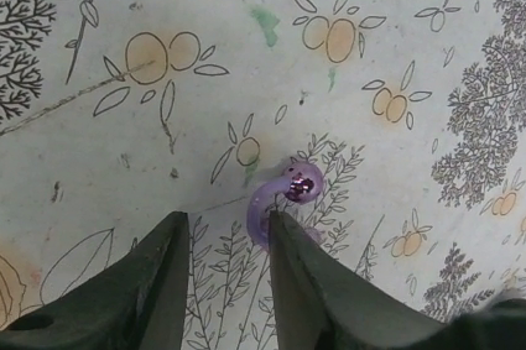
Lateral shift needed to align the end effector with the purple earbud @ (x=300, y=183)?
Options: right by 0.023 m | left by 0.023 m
right by 0.023 m
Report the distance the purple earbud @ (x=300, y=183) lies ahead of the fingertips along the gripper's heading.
0.019 m.
